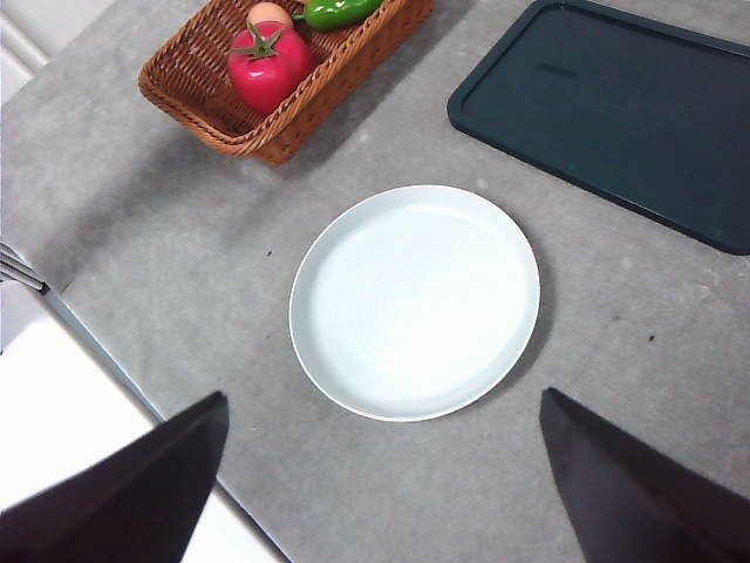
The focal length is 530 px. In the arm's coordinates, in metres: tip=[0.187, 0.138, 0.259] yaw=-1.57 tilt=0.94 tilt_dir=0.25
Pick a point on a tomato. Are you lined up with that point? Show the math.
Tomato: at (270, 65)
Spot straight below the gripper: (505, 521)
Error right in the picture ≈ -0.158 m
Error up in the picture ≈ 0.363 m
Picture right, in the arm's axes = (cos(yaw), sin(yaw)) = (cos(-1.57), sin(-1.57)) = (0.001, -1.000)
Picture up, in the arm's axes = (-sin(yaw), cos(yaw)) = (1.000, 0.001)
Move = error right × picture right + error up × picture up = -0.158 × (0.001, -1.000) + 0.363 × (1.000, 0.001) = (0.363, 0.158) m
Goal = tip + move = (0.187, 0.138) + (0.363, 0.158) = (0.550, 0.296) m
Length of the move = √(0.363² + 0.158²) = 0.396 m
Lined up (within 0.02 m)? 0.396 ≥ 0.02, so no
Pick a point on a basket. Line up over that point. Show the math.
Basket: at (293, 112)
Spot straight below the gripper: (505, 521)
Error right in the picture ≈ -0.133 m
Error up in the picture ≈ 0.305 m
Picture right, in the arm's axes = (cos(yaw), sin(yaw)) = (cos(-1.57), sin(-1.57)) = (0.001, -1.000)
Picture up, in the arm's axes = (-sin(yaw), cos(yaw)) = (1.000, 0.001)
Move = error right × picture right + error up × picture up = -0.133 × (0.001, -1.000) + 0.305 × (1.000, 0.001) = (0.305, 0.133) m
Goal = tip + move = (0.187, 0.138) + (0.305, 0.133) = (0.492, 0.271) m
Length of the move = √(0.305² + 0.133²) = 0.333 m
Already lined up (within 0.02 m)? 0.333 ≥ 0.02, so no
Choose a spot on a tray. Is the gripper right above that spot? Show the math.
Tray: at (621, 112)
Spot straight below the gripper: (505, 521)
Error right in the picture ≈ 0.121 m
Error up in the picture ≈ 0.287 m
Picture right, in the arm's axes = (cos(yaw), sin(yaw)) = (cos(-1.57), sin(-1.57)) = (0.001, -1.000)
Picture up, in the arm's axes = (-sin(yaw), cos(yaw)) = (1.000, 0.001)
Move = error right × picture right + error up × picture up = 0.121 × (0.001, -1.000) + 0.287 × (1.000, 0.001) = (0.287, -0.121) m
Goal = tip + move = (0.187, 0.138) + (0.287, -0.121) = (0.474, 0.017) m
Length of the move = √(0.287² + (-0.121)²) = 0.311 m
Lined up (within 0.02 m)? 0.311 ≥ 0.02, so no
